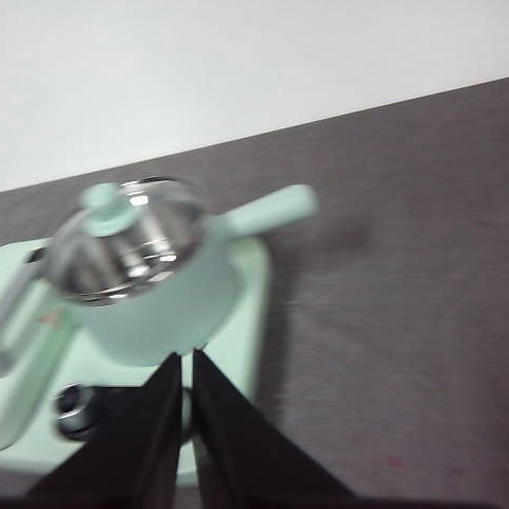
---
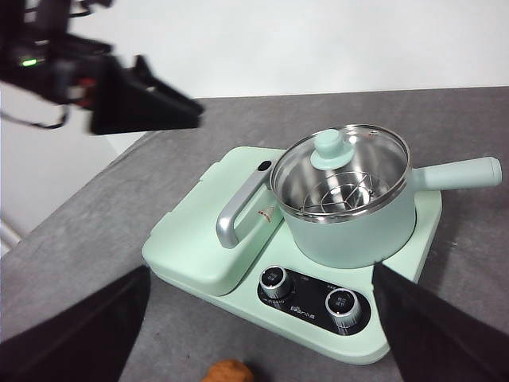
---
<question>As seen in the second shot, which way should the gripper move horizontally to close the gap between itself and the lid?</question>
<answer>Right</answer>
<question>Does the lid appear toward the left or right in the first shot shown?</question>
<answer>Left</answer>
